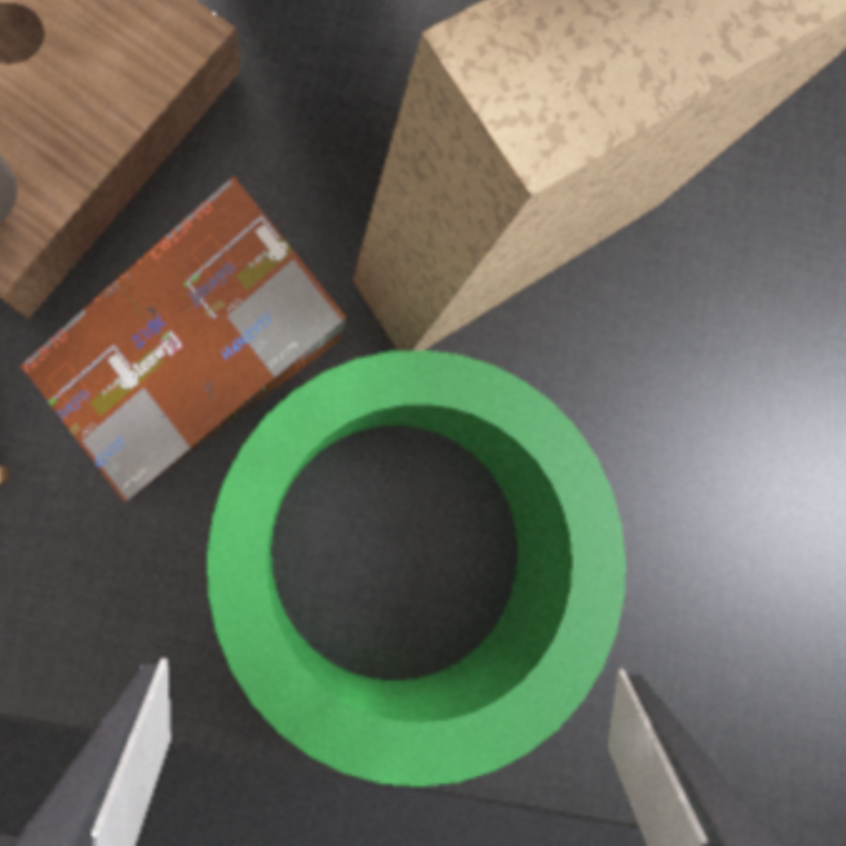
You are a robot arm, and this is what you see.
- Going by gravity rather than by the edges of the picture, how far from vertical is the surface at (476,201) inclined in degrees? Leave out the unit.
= 0
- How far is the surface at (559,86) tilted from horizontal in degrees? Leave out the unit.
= 0
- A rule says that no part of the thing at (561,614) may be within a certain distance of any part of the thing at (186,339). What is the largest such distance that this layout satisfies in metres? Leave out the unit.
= 0.010
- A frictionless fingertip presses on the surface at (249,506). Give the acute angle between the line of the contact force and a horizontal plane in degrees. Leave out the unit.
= 90
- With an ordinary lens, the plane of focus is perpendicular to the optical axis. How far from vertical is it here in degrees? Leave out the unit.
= 78
